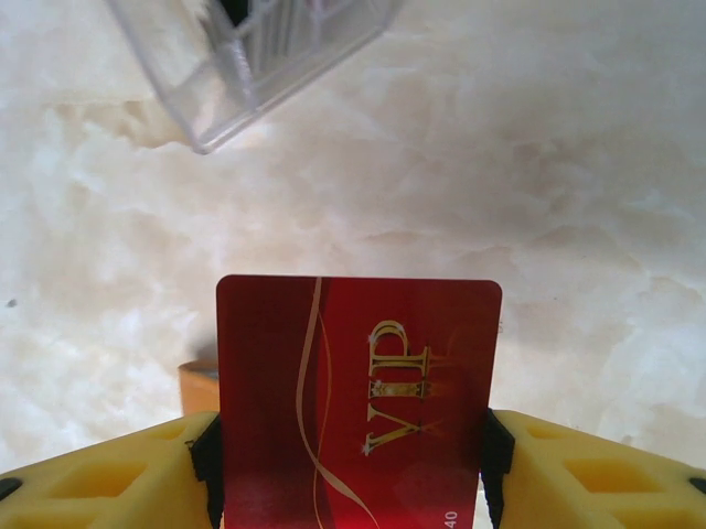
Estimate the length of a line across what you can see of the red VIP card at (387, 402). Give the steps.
Physical size: about 5.3 cm
Edge pixels: (221, 402), (488, 402)
Size in pixels = 488 - 221 = 267 px
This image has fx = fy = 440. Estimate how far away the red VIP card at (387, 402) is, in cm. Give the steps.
Depth = focal length * physical size / size in pixels = 440 * 5.3 / 267 = 8.7 cm
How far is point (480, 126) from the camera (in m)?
0.167
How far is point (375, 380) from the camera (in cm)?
8.4
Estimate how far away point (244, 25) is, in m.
0.128
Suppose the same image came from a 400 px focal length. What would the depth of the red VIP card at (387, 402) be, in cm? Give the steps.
Depth = focal length * physical size / size in pixels = 400 * 5.3 / 267 = 7.9 cm
